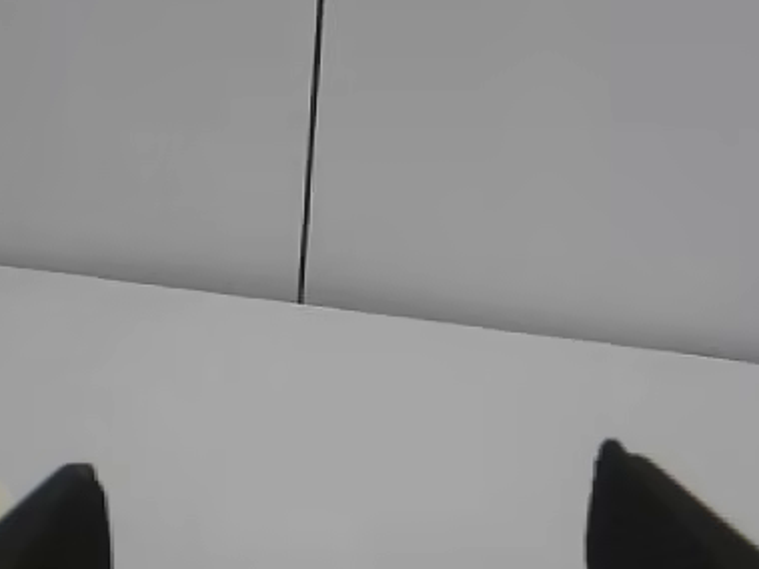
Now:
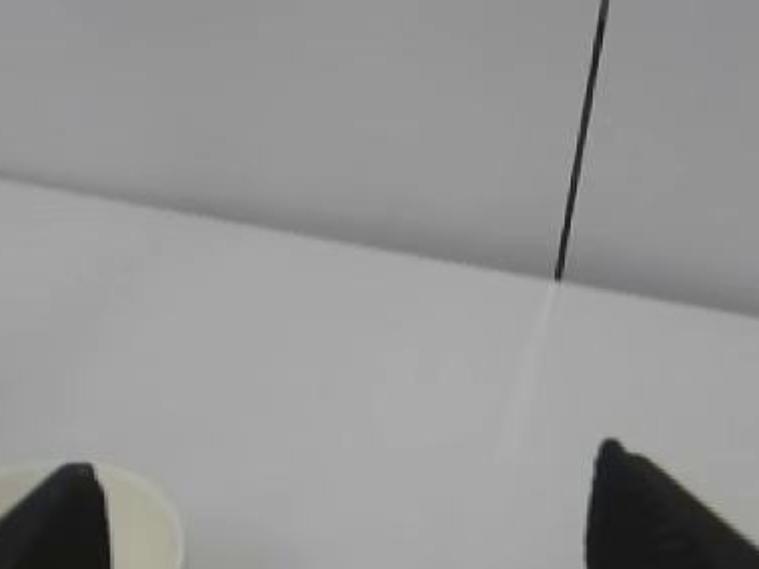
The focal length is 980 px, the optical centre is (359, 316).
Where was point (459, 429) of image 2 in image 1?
[227, 427]
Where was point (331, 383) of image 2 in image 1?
[124, 400]
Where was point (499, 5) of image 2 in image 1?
[240, 92]
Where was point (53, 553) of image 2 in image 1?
on the gripper
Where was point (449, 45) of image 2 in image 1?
[203, 122]
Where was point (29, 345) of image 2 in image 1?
out of view
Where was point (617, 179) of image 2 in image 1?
[342, 222]
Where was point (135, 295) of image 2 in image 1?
out of view
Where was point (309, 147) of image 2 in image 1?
[92, 203]
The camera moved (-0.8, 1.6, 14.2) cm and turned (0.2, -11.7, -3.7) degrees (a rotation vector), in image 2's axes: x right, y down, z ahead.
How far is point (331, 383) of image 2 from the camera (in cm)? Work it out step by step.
Same point in image 1: (124, 400)
Lens distortion: small
Corrected for the turn = (124, 400) rotated by (-0.2, 11.7, 3.7) degrees = (323, 393)
Parallax in y = 393 - 383 = 10 px
Pixels from centre = 393 - 316 = 77 px
Depth = (focal length * move down - pixels from centre * move ahead) / parallax = (980 * 1.6 - 77 * 14.2) / 10 = (1568 - 1093.4) / 10 = 474.6 / 10 = 47.5 cm
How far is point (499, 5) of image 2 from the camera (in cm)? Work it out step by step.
Same point in image 1: (240, 92)
Lens distortion: small
Corrected for the turn = (240, 92) rotated by (-0.2, 11.7, 3.7) degrees = (455, 95)
Parallax in y = 95 - 5 = 90 px
Pixels from centre = 95 - 316 = -221 px
Depth = (focal length * move down - pixels from centre * move ahead) / parallax = (980 * 1.6 - (-221) * 14.2) / 90 = (1568 - (-3138.2)) / 90 = 4706.2 / 90 = 52.3 cm
